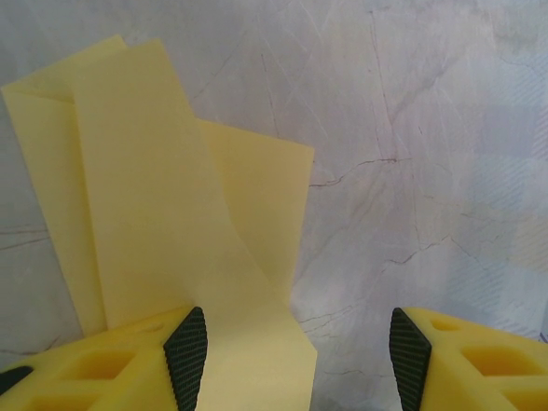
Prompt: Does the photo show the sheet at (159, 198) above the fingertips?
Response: yes

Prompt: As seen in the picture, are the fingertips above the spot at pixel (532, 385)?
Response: yes

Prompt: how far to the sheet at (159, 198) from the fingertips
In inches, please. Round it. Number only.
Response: 2

